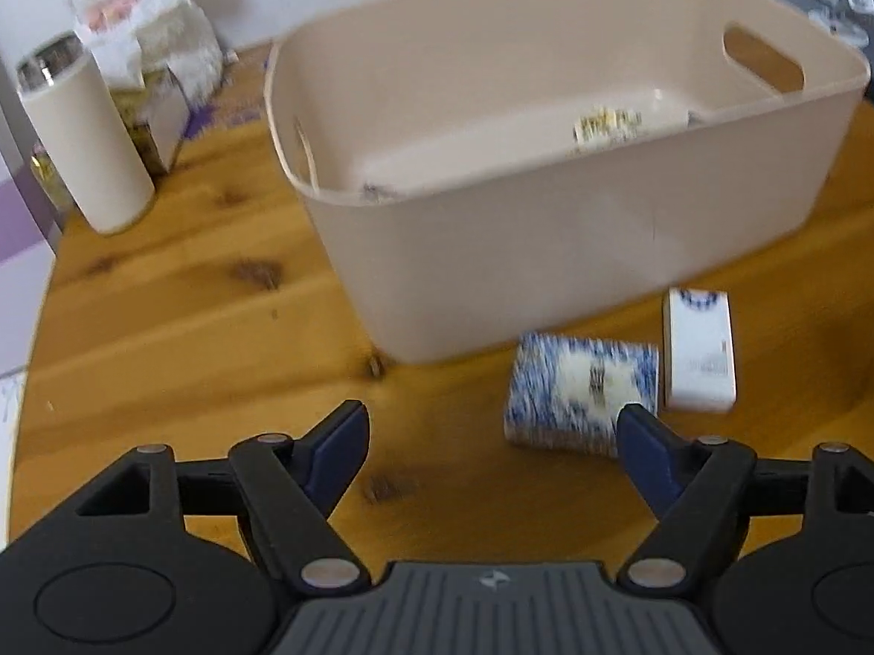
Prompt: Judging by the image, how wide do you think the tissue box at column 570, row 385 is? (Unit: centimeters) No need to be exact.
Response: 6 cm

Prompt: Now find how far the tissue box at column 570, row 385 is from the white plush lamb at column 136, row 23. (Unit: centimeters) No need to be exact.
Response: 47 cm

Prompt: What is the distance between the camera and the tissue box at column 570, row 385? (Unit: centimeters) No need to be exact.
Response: 23 cm

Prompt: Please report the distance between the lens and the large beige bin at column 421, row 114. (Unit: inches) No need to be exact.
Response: 14 in

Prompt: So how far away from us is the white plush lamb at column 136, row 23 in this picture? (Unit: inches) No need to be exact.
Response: 15 in

